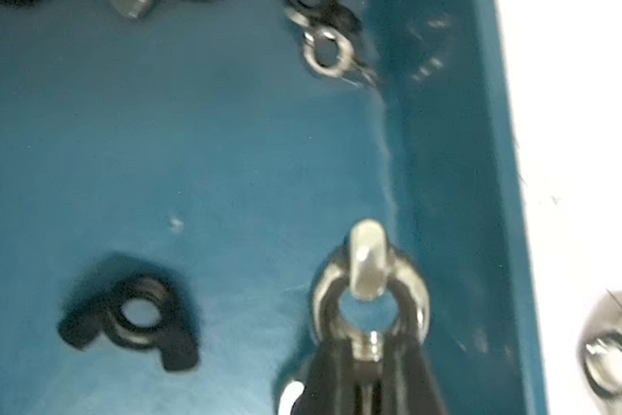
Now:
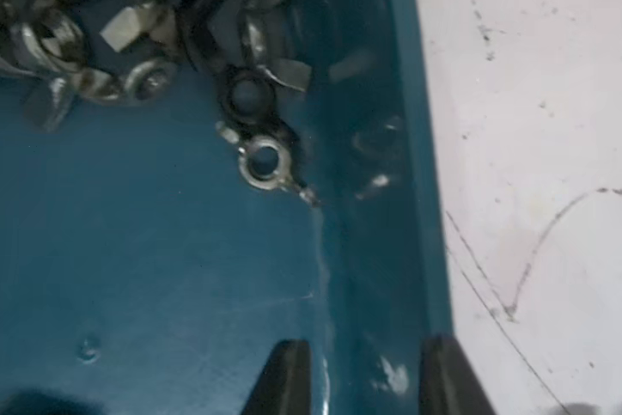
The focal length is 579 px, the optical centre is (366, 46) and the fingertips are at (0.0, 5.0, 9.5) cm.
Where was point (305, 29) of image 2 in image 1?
out of view
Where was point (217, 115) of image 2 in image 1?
[283, 9]
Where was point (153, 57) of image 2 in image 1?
out of view
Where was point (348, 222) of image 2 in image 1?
[409, 103]
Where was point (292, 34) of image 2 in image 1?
out of view
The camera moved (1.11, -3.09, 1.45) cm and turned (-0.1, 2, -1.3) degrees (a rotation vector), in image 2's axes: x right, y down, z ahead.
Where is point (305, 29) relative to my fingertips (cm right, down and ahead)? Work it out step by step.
In image 1: out of view, so can't triangulate
Depth by eye ~ 17.0 cm
Right of the camera = (x - centre x) * depth / focal length = (305 - 366) * 17.0 / 579 = -1.8 cm
Down from the camera = (y - centre y) * depth / focal length = (29 - 46) * 17.0 / 579 = -0.5 cm
From the fingertips = (right, down, depth) - fingertips = (-1.8, -0.5, 17.0) - (0.0, 5.0, 9.5) = (-1.8, -5.5, 7.5) cm
Between the fingers? no
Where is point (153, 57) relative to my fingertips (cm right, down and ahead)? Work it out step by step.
In image 1: out of view, so can't triangulate
Depth by eye ~ 15.7 cm
Right of the camera = (x - centre x) * depth / focal length = (153 - 366) * 15.7 / 579 = -5.8 cm
Down from the camera = (y - centre y) * depth / focal length = (57 - 46) * 15.7 / 579 = 0.3 cm
From the fingertips = (right, down, depth) - fingertips = (-5.8, 0.3, 15.7) - (0.0, 5.0, 9.5) = (-5.8, -4.7, 6.2) cm
Between the fingers? no
